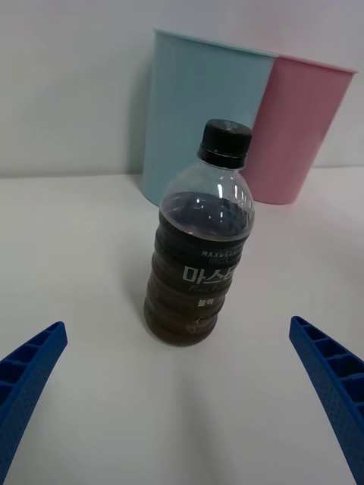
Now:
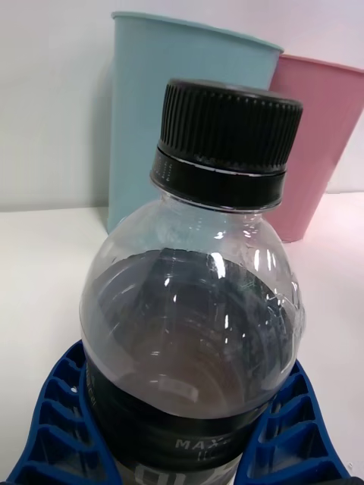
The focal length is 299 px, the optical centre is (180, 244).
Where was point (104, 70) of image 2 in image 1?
[141, 65]
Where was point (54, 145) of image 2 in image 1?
[102, 124]
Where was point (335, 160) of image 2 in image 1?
[321, 138]
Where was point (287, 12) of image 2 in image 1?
[289, 12]
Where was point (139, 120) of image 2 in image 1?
[172, 108]
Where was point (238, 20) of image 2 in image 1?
[247, 21]
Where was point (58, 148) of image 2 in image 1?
[104, 127]
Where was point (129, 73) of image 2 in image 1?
[166, 73]
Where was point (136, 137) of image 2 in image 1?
[169, 120]
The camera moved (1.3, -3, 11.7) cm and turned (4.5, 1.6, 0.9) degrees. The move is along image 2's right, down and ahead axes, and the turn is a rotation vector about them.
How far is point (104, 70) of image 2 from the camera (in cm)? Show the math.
In image 1: (141, 65)
Lens distortion: small
With the camera's turn undone = (141, 65) rotated by (-4.5, -1.6, -0.9) degrees = (132, 96)
Disparity in x = 132 - 104 = 28 px
Pixels from centre = 132 - 180 = -48 px
Depth = (focal length * move right - pixels from centre * move ahead) / disparity = (299 * 1.3 - (-48) * 11.7) / 28 = (388.7 - (-561.6)) / 28 = 950.3 / 28 = 33.9 cm
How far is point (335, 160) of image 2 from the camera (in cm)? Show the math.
In image 1: (321, 138)
Lens distortion: small
With the camera's turn undone = (321, 138) rotated by (-4.5, -1.6, -0.9) degrees = (306, 163)
Disparity in x = 306 - 335 = -29 px
Pixels from centre = 306 - 180 = 126 px
Depth = (focal length * move right - pixels from centre * move ahead) / disparity = (299 * 1.3 - 126 * 11.7) / (-29) = (388.7 - 1474.2) / (-29) = -1085.5 / (-29) = 37.4 cm
